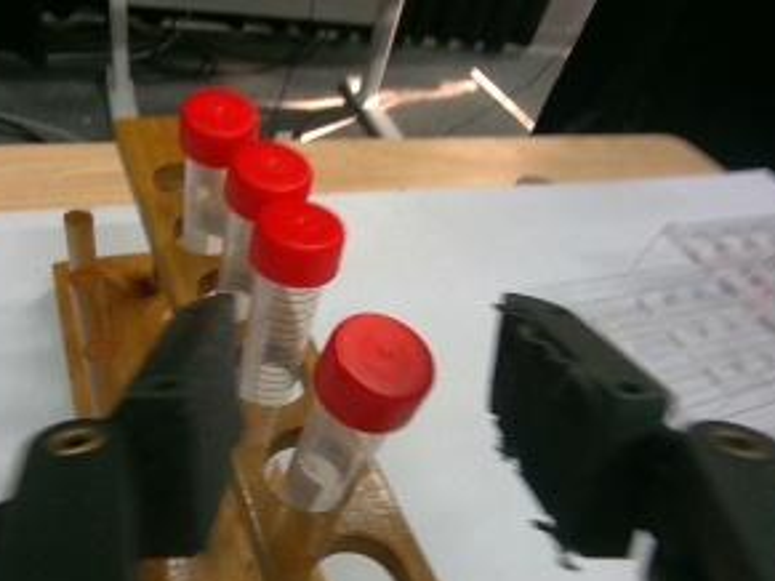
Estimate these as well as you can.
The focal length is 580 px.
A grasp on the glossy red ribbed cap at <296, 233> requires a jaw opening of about 0.7 inches.
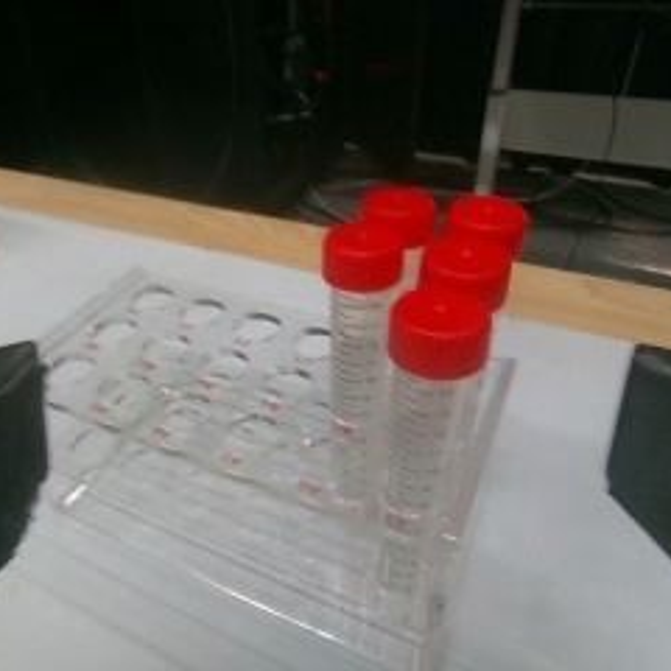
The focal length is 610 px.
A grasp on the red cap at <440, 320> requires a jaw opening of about 0.8 inches.
